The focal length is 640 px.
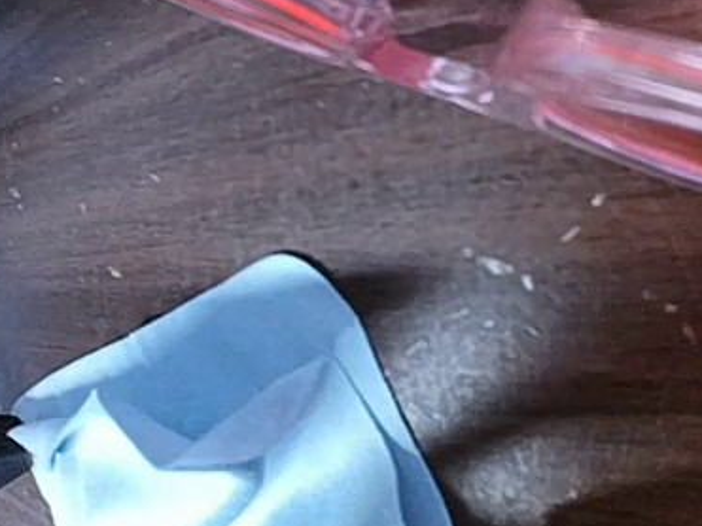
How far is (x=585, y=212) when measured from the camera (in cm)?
7.8

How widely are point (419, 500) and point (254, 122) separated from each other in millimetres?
68

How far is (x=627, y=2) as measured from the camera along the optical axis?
2.73 inches

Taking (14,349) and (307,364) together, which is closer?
(307,364)

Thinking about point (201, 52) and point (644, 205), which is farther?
point (201, 52)

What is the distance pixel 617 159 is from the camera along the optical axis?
73 mm

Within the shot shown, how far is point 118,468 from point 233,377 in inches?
1.73

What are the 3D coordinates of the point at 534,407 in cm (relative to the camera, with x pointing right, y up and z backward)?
(2.6, -2.1, -8.8)

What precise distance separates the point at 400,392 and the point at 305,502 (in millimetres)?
29

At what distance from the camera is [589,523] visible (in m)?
0.086

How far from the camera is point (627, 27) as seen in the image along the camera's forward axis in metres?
0.070

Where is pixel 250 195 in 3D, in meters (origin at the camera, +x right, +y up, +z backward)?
(-0.017, 0.011, -0.107)

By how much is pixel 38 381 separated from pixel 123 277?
0.058 meters

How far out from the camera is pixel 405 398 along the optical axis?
0.324 ft

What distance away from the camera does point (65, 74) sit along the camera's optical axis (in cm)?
13.0

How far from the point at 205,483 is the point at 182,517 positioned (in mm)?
13

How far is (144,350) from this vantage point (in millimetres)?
130

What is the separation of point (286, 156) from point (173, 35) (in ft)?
0.114

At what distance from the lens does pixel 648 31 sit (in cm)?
6.9

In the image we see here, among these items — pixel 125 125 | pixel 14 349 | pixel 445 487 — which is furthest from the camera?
pixel 14 349

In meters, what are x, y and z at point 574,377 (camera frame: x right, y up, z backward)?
(0.030, -0.016, -0.083)

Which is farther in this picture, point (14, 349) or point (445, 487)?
point (14, 349)

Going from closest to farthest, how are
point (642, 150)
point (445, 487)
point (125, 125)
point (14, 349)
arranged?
point (642, 150) → point (445, 487) → point (125, 125) → point (14, 349)
